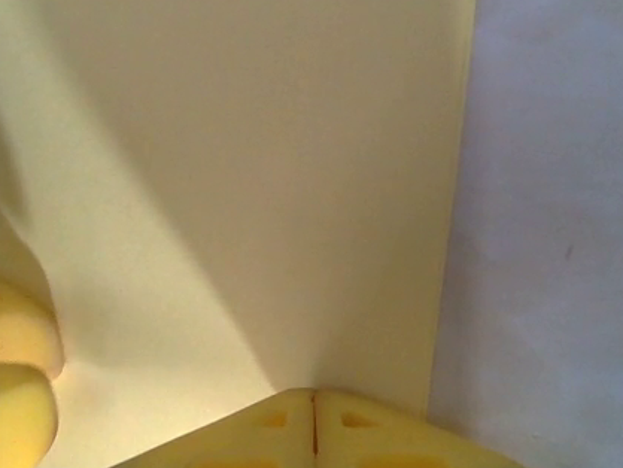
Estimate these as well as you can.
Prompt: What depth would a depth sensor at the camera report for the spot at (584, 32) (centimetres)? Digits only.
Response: 5.9

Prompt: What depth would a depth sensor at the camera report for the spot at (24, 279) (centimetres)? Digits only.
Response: 13.6

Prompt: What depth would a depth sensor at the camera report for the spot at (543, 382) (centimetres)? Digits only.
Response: 7.3

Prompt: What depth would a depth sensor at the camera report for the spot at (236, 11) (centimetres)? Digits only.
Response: 8.2

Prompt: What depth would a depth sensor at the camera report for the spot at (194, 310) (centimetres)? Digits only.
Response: 10.5

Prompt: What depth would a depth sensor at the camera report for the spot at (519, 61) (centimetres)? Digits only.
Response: 6.4

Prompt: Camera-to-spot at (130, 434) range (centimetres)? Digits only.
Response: 12.7

